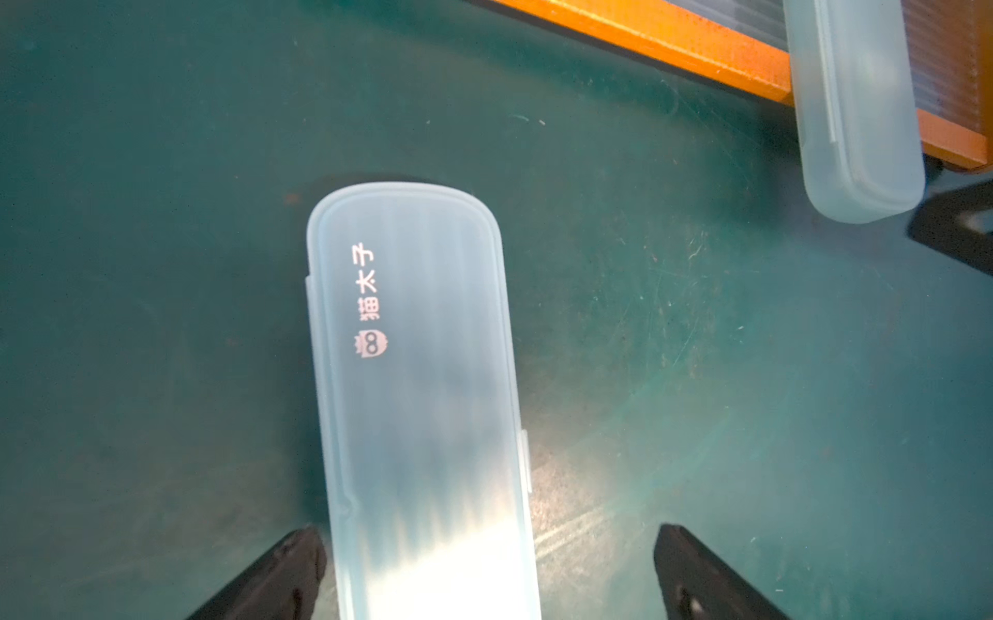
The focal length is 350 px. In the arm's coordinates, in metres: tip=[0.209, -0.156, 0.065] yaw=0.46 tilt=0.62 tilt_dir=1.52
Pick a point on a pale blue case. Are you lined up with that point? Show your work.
Pale blue case: at (419, 375)
Where the gripper would land if it went straight down: (456, 472)
Error right in the picture ≈ -0.014 m
Error up in the picture ≈ 0.035 m
Picture right, in the arm's axes = (cos(yaw), sin(yaw)) = (cos(0.46), sin(0.46)) = (0.896, 0.444)
Picture up, in the arm's axes = (-sin(yaw), cos(yaw)) = (-0.444, 0.896)
Move = error right × picture right + error up × picture up = -0.014 × (0.896, 0.444) + 0.035 × (-0.444, 0.896) = (-0.028, 0.025) m
New position = tip + move = (0.209, -0.156) + (-0.028, 0.025) = (0.181, -0.131) m
Distance to move = √((-0.028)² + 0.025²) = 0.038 m
Lined up (within 0.02 m)? 0.038 ≥ 0.02, so no
